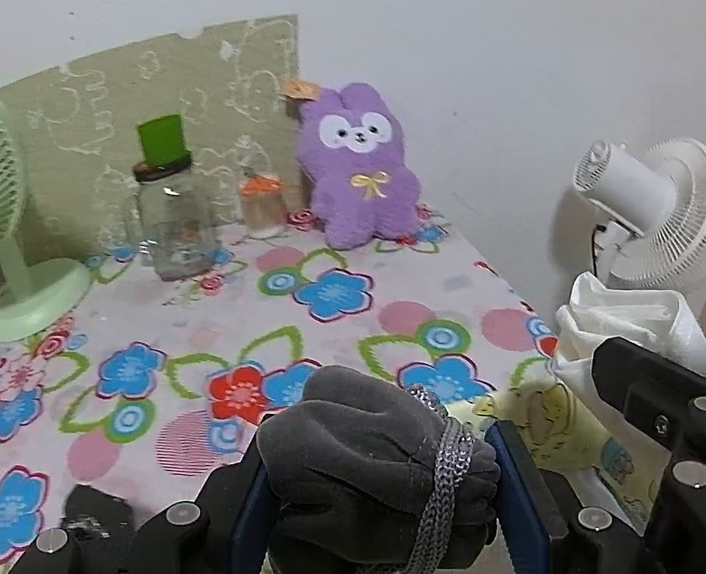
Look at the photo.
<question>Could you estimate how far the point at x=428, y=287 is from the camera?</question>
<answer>0.476 m</answer>
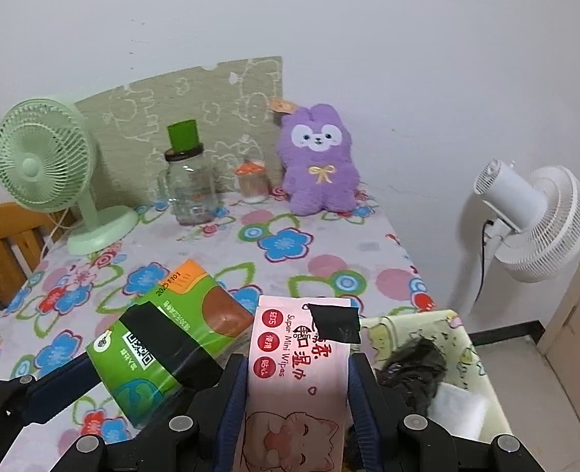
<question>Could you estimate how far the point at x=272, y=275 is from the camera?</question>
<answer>0.423 m</answer>
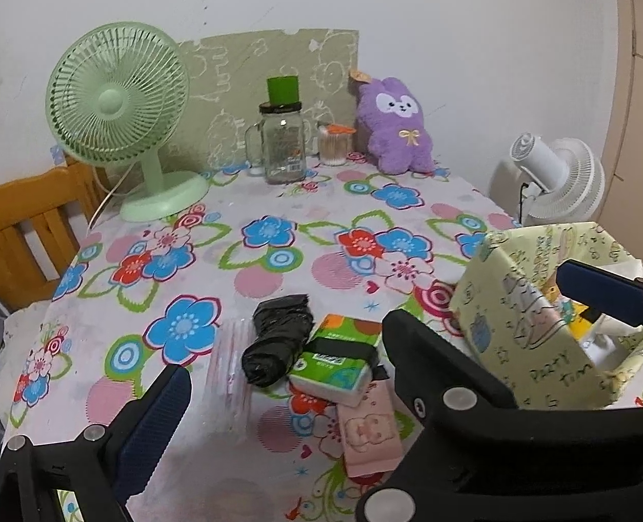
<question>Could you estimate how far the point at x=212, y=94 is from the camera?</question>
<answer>0.532 m</answer>
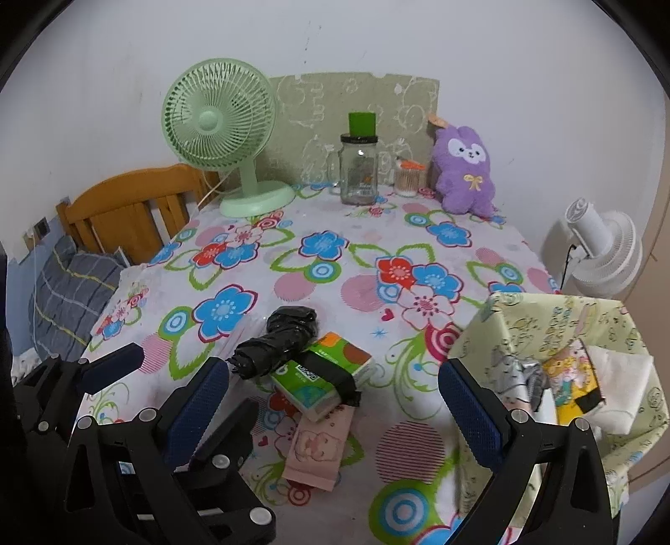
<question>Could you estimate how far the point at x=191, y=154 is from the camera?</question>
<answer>0.367 m</answer>
